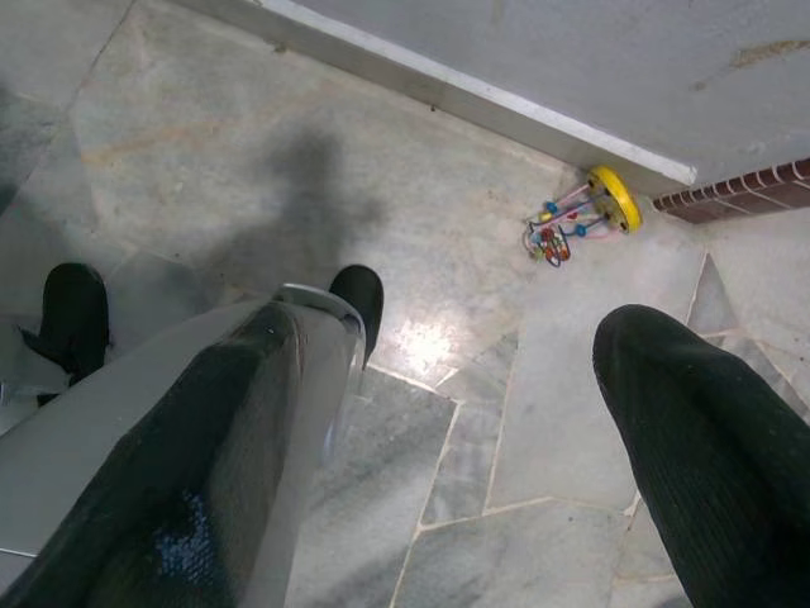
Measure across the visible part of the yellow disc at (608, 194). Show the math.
Physical size ~ 8.4 cm
Edges: (592, 169), (632, 232)
Size in pixels = sqrt((632 - 592)**2 + (232 - 169)**2) = 75 px
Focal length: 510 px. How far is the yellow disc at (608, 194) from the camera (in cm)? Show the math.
Depth = focal length * physical size / size in pixels = 510 * 8.4 / 75 = 57.1 cm
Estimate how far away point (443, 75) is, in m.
0.536
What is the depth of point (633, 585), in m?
0.667
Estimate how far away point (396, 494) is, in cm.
64.7
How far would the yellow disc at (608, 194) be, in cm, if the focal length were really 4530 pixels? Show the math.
Depth = focal length * physical size / size in pixels = 4530 * 8.4 / 75 = 507.4 cm
